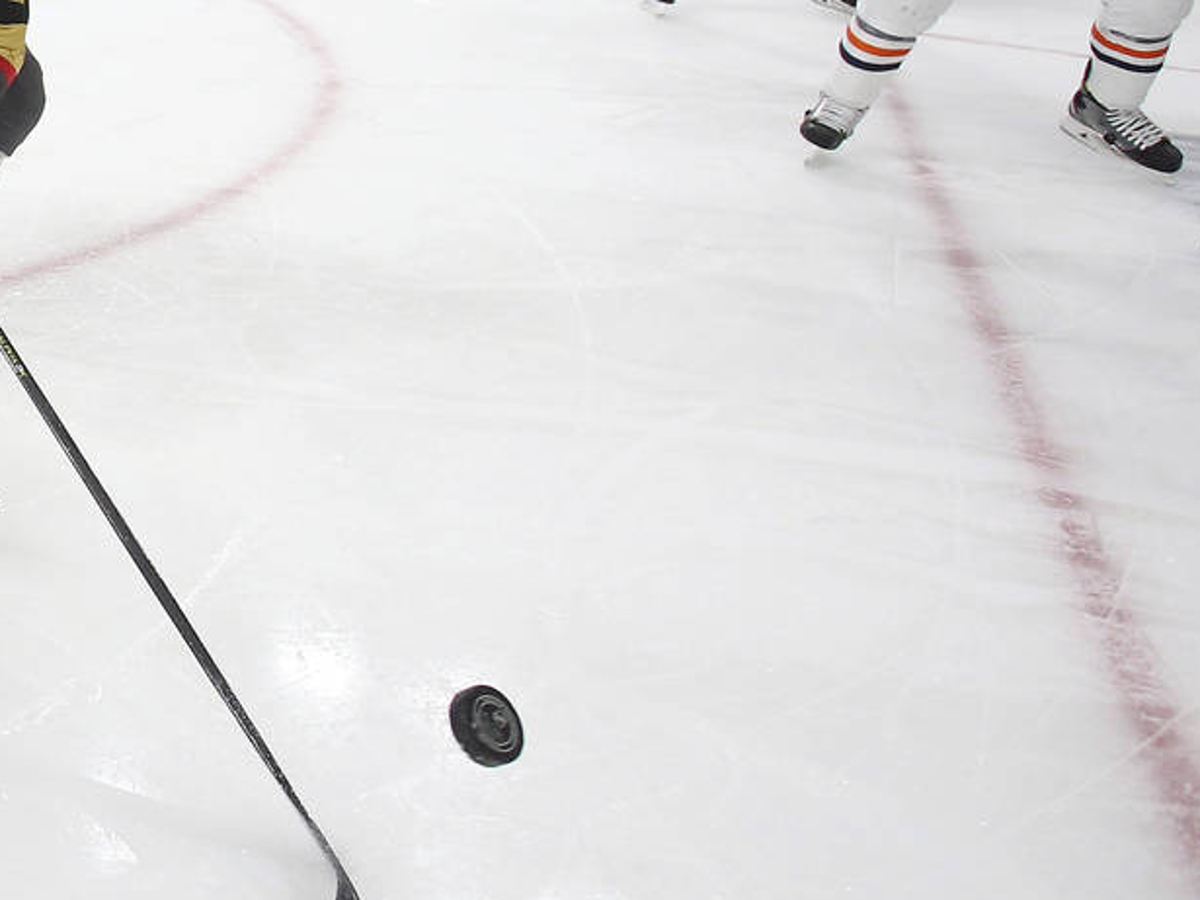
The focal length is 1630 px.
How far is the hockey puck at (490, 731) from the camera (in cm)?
133.0
